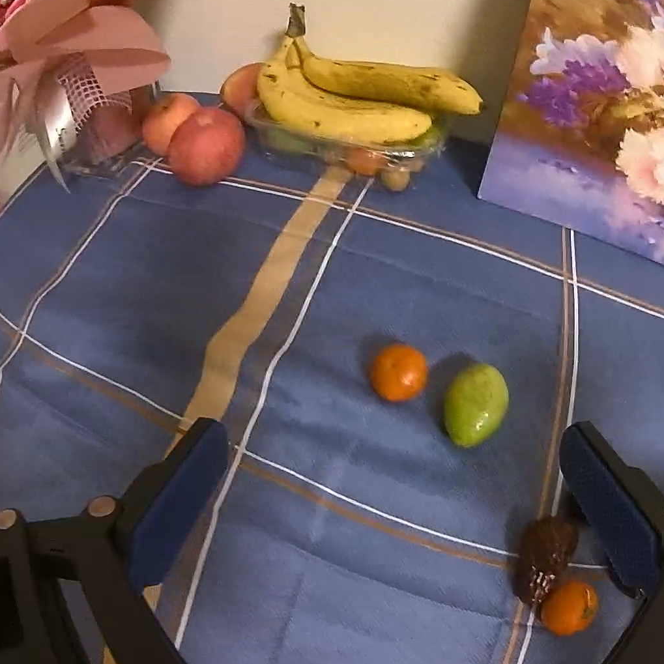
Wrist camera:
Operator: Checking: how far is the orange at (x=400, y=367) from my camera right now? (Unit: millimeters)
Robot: 235 millimeters
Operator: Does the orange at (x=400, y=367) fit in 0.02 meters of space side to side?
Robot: No
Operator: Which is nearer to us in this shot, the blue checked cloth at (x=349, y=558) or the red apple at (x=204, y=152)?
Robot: The blue checked cloth
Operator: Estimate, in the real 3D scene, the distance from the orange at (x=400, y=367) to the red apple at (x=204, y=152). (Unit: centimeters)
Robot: 25.2 centimeters
